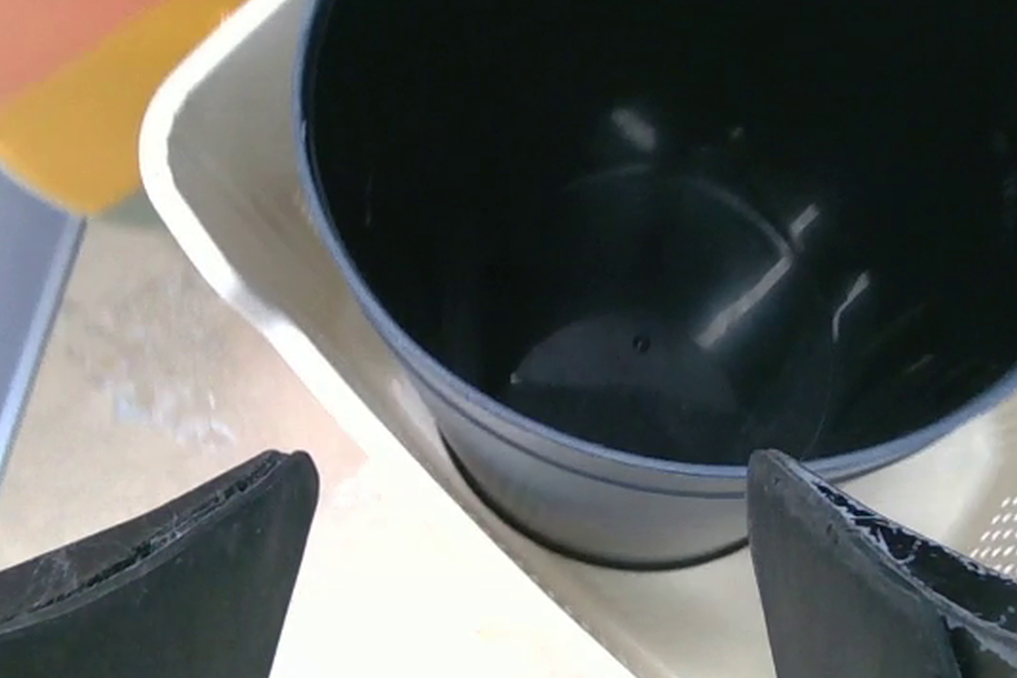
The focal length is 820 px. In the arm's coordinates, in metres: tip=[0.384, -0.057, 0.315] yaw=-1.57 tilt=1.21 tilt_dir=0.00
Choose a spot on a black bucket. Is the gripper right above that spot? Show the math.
Black bucket: at (715, 120)
Where the gripper would land: (556, 587)
Offset right in the picture ≈ 0.082 m
Offset up in the picture ≈ 0.224 m
Picture right, in the arm's axes = (cos(yaw), sin(yaw)) = (cos(-1.57), sin(-1.57)) = (0.001, -1.000)
Picture up, in the arm's axes = (-sin(yaw), cos(yaw)) = (1.000, 0.001)
Move = offset right × picture right + offset up × picture up = 0.082 × (0.001, -1.000) + 0.224 × (1.000, 0.001) = (0.224, -0.082) m
Goal = tip + move = (0.384, -0.057) + (0.224, -0.082) = (0.608, -0.139) m
Distance to move = √(0.224² + (-0.082)²) = 0.239 m
Lined up (within 0.02 m)? 0.239 ≥ 0.02, so no
